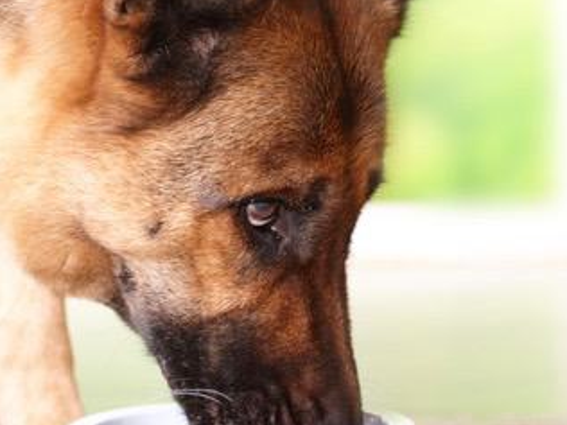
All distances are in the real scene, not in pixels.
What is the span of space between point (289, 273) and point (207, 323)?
0.34 ft

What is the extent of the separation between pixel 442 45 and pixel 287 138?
7433 millimetres

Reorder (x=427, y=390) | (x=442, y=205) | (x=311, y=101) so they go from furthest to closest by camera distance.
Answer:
(x=442, y=205), (x=427, y=390), (x=311, y=101)

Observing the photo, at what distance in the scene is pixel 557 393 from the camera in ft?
14.0

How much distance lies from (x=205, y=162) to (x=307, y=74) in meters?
0.14

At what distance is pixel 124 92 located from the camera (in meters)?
2.25

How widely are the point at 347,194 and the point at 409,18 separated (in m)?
0.32

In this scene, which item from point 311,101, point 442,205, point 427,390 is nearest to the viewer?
point 311,101

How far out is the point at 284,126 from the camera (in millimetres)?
2170

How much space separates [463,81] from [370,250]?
92 centimetres

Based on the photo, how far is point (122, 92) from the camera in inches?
88.5

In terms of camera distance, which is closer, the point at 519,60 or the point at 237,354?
the point at 237,354

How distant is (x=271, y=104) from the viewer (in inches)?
85.3

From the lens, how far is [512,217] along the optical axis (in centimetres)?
943

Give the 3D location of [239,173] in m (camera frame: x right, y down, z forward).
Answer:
(-0.05, -0.04, 2.18)

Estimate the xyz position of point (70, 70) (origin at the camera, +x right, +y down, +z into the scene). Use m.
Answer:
(-0.24, -0.16, 2.32)

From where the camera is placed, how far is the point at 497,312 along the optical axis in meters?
6.51

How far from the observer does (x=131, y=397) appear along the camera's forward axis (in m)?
4.35

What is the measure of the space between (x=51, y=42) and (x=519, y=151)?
23.9 feet

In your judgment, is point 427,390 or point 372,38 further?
point 427,390

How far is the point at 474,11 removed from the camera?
9524mm

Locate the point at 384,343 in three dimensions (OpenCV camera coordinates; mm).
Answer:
(274, 355, 5639)

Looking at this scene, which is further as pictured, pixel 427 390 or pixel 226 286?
pixel 427 390
